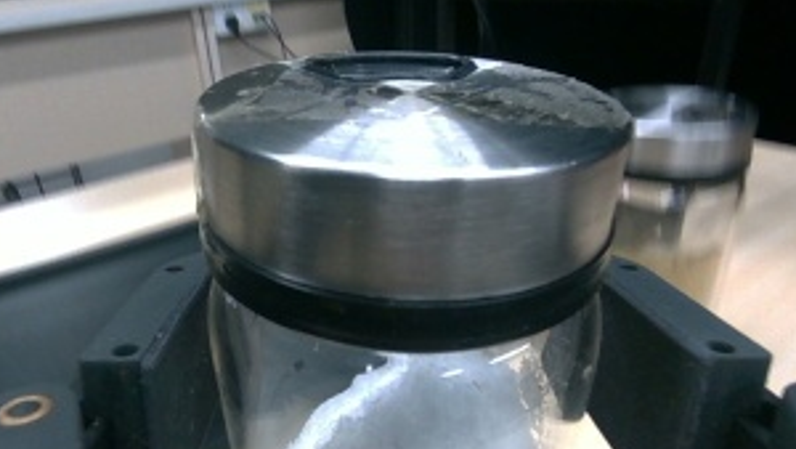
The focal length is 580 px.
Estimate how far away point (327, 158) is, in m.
0.063
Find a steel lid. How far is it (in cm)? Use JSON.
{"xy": [409, 174], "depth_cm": 6.1}
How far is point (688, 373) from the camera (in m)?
0.075
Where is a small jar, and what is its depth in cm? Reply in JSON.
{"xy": [696, 142], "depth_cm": 21.1}
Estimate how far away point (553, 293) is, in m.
0.071
